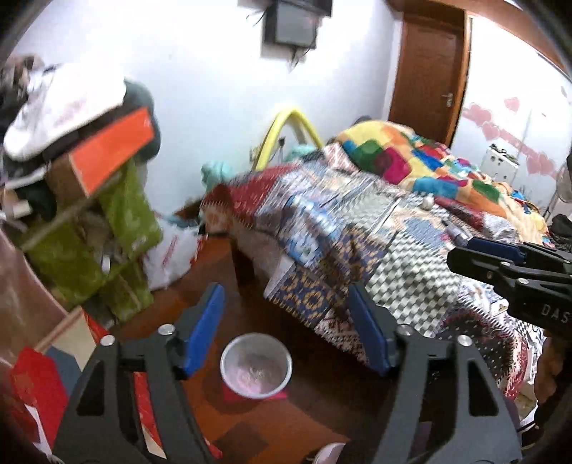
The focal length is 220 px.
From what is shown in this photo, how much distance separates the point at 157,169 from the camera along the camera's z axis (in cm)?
90.6

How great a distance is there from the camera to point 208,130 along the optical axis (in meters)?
1.014

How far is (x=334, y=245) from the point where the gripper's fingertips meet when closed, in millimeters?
324

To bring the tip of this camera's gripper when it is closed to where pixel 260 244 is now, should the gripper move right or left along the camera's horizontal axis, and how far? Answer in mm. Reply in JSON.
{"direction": "left", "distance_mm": 64}

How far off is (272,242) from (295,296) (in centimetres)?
13.8

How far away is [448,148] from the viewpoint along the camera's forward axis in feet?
5.632

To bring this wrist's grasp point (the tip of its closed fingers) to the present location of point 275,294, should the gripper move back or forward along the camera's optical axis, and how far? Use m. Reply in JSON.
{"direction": "forward", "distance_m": 0.327}

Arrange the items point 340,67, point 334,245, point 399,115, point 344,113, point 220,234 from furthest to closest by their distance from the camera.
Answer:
point 399,115 > point 344,113 > point 340,67 > point 220,234 > point 334,245

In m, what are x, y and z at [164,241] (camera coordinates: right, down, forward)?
(-0.493, 0.044, 0.793)

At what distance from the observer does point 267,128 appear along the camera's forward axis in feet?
4.273

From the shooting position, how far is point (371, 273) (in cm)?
40.8

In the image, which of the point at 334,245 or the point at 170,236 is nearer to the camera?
the point at 334,245

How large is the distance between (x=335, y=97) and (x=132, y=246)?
1.860m

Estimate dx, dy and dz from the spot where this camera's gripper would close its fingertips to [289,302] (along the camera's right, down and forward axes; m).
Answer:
(0.006, 0.124, 0.332)

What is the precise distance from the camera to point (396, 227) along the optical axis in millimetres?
493

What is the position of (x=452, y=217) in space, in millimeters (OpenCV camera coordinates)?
(517, -39, 538)

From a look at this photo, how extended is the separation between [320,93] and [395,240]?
1.501 meters

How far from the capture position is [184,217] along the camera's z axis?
1.156 m

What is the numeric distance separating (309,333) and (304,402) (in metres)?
0.266

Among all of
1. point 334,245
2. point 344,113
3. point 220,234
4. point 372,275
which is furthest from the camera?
point 344,113

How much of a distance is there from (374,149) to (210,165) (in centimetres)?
75.1

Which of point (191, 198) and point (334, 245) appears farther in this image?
point (191, 198)

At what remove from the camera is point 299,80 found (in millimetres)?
1253

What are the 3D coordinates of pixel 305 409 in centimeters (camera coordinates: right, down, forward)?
(6.2, 57.4, 52.7)

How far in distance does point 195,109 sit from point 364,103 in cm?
195.2

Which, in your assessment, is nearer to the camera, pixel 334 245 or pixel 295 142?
pixel 334 245

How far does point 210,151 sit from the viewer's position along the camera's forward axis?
43.09 inches
